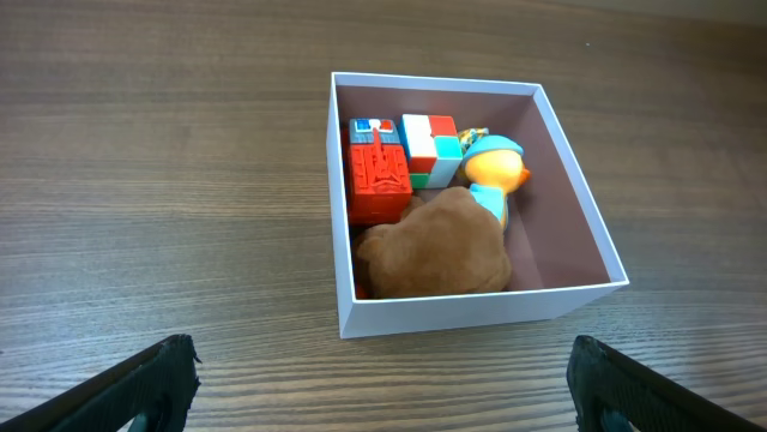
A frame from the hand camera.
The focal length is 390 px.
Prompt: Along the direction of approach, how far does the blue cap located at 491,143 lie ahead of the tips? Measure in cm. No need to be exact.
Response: Still 26 cm.

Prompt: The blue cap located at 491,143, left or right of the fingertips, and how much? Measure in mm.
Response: Should be 93 mm to the right.

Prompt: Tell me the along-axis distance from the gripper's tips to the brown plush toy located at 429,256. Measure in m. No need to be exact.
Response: Roughly 0.15 m ahead of the tips.

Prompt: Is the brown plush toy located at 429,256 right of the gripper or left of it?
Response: Should be right.

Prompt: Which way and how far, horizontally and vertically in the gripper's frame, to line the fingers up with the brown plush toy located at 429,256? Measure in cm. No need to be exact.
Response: Move 3 cm to the right and 6 cm down.

